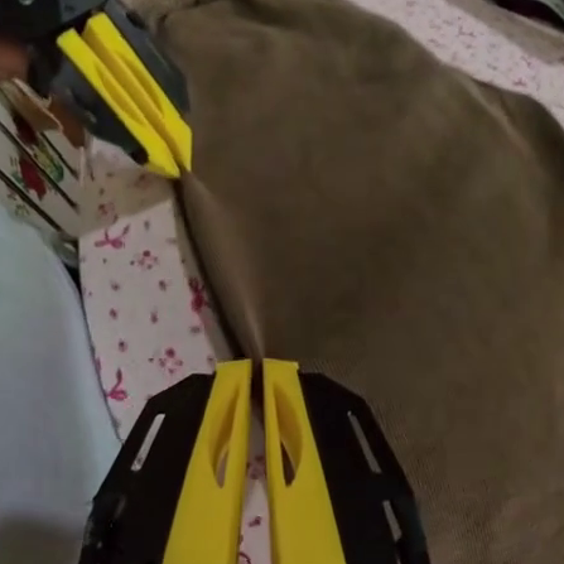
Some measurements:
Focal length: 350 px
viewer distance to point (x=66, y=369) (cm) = 17.7
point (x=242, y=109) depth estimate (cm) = 26.7
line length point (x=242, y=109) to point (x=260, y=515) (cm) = 28.0
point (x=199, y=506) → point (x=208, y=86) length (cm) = 31.6
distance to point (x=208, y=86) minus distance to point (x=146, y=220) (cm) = 4.0
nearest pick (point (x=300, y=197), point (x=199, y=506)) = point (x=199, y=506)
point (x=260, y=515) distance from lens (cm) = 15.7
